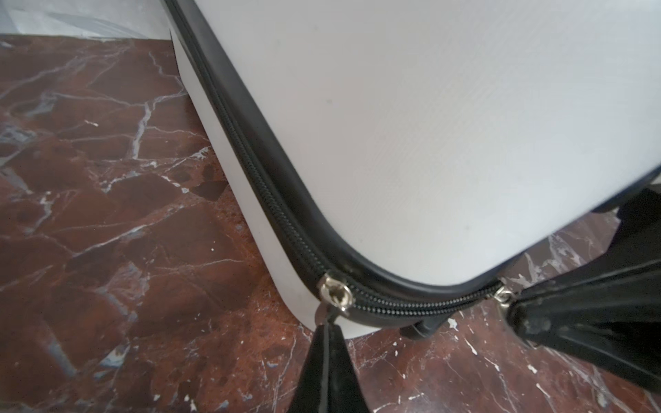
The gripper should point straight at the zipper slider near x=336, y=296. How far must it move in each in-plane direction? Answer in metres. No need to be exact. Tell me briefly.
0.00 m right and 0.03 m up.
